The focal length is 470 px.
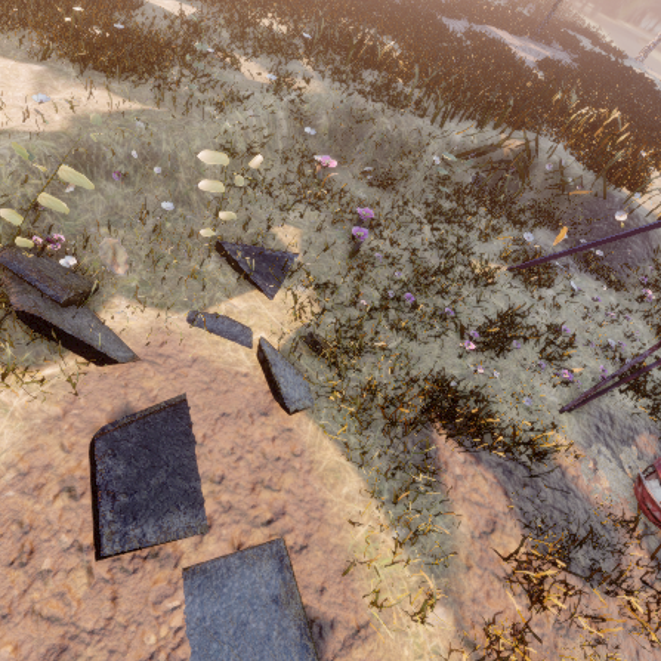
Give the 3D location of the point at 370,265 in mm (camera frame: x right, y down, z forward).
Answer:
(746, -1269, 9136)

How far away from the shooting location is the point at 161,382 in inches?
238

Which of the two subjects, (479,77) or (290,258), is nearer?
(290,258)

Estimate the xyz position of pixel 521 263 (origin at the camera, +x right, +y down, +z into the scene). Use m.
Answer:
(4.14, -1.48, 10.57)

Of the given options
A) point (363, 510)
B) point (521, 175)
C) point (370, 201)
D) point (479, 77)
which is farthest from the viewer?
point (479, 77)

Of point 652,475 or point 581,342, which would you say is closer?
point 652,475

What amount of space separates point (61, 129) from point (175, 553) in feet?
21.6

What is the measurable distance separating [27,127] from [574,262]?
37.8ft

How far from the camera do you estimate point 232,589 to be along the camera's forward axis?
480 centimetres

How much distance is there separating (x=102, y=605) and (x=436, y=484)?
4.01 m

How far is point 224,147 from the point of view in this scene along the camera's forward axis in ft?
29.2

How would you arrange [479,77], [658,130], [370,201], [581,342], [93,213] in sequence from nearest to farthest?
[93,213] → [581,342] → [370,201] → [479,77] → [658,130]

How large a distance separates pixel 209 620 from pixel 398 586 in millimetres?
2091

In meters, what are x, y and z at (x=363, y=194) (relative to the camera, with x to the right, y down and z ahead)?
(0.70, -3.04, 10.43)

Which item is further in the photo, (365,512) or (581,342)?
(581,342)

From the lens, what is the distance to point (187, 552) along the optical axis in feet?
16.1

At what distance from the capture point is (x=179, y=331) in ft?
21.8

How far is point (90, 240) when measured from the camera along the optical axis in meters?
7.23

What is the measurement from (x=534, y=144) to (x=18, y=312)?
14.0 meters

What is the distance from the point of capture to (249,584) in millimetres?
4865

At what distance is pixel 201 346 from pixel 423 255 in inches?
215

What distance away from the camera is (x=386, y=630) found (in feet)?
15.8

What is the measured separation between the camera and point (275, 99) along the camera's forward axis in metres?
10.4
